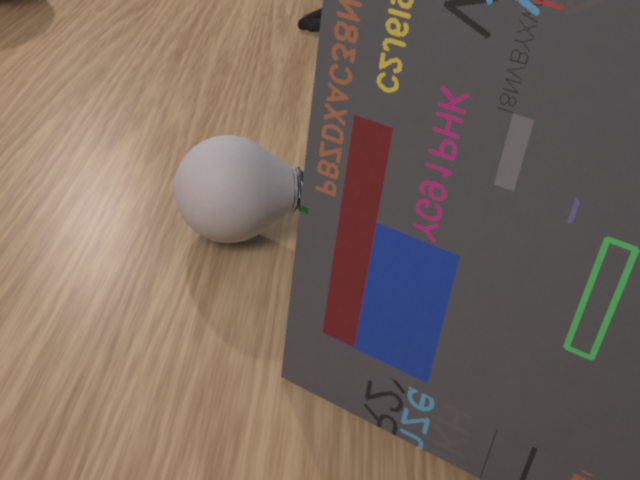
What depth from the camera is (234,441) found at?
0.170 meters

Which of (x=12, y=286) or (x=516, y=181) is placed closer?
(x=516, y=181)

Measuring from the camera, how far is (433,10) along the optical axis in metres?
0.126

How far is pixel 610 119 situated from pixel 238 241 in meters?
0.128

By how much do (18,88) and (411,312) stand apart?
214mm

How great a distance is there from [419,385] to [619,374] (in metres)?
0.042

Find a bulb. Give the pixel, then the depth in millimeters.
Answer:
(235, 188), 212 millimeters

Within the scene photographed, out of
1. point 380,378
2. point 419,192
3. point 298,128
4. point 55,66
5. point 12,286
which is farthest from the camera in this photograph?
point 55,66

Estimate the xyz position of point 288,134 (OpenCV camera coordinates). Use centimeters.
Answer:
(-1.2, -4.0, 29.7)

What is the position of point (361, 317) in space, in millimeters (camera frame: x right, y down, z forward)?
(9, 16, 165)

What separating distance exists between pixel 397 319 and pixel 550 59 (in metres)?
0.063

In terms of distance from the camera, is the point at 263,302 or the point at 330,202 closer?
the point at 330,202

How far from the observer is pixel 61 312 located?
0.198 metres

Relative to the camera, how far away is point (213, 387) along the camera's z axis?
7.18 inches

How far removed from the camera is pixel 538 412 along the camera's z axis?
0.152 m

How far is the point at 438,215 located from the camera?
0.470 ft

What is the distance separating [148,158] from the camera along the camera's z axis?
269mm

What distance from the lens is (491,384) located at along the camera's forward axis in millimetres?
154
